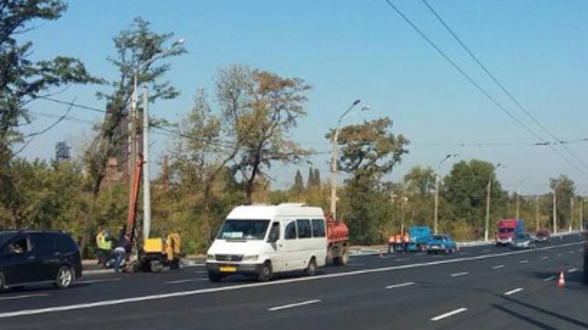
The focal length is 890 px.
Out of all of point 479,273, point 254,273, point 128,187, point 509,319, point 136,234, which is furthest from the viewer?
point 128,187

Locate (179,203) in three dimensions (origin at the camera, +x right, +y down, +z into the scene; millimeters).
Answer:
(-6770, 2290, 53810)

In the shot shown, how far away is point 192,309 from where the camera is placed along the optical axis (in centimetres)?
1909

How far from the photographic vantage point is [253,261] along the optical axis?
90.3 ft

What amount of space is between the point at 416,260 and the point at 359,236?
2956 centimetres

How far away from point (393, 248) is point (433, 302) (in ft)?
148

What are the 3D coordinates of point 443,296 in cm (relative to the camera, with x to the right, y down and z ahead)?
(396, 347, 2316)

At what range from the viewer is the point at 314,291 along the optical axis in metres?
24.1

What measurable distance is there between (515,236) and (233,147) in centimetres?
3404

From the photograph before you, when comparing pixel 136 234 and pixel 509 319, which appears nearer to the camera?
pixel 509 319

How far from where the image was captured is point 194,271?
34.9 meters

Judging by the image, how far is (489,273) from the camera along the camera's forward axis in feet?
114

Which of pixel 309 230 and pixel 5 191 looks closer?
pixel 309 230

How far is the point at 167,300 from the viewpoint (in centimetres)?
2120

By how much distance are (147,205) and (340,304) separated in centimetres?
1797

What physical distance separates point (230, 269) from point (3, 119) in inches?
672

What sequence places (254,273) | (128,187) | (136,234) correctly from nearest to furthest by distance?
(254,273)
(136,234)
(128,187)

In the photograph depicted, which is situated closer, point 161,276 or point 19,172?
point 161,276

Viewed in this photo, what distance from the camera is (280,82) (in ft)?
182

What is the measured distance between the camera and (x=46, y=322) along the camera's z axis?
16.3 metres

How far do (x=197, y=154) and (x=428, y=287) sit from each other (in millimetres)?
29283

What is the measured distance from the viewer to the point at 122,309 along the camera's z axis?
18908mm

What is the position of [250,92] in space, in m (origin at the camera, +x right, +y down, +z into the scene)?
(-2.65, -4.44, 55.28)
